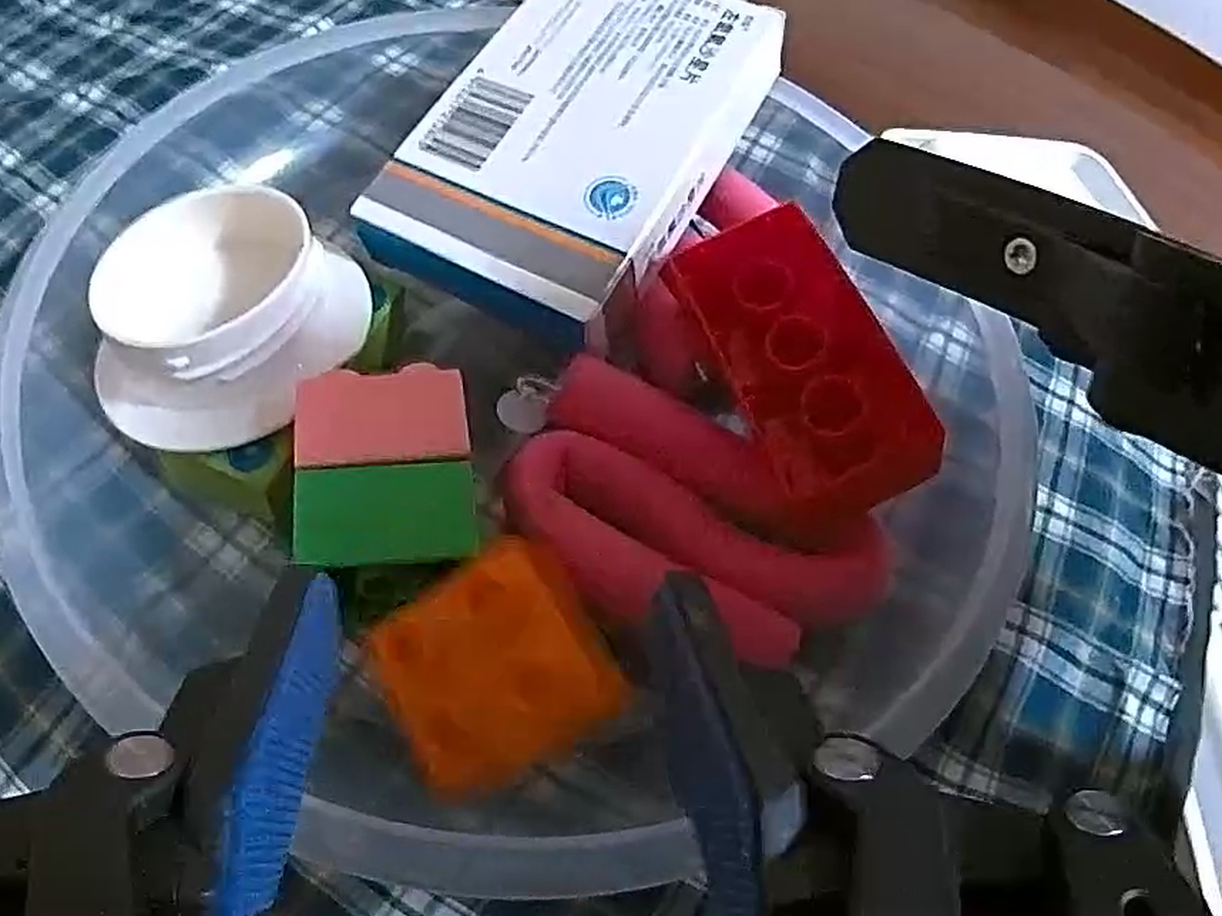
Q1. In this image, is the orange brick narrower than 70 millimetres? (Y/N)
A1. Y

